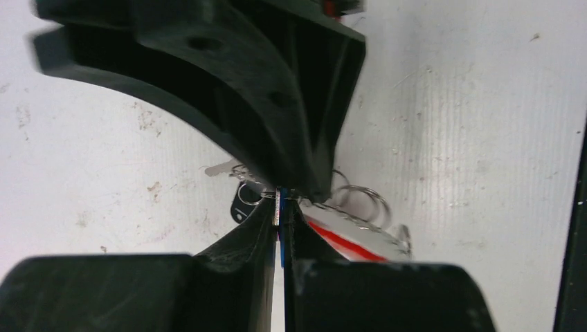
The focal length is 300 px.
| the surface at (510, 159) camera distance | 8.8in. |
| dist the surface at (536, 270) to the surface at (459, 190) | 3.5in. |
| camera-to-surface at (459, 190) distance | 9.3in. |
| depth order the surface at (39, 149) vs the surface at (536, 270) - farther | The surface at (39, 149). |
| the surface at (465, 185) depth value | 9.2in. |
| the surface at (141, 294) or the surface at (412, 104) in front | The surface at (141, 294). |
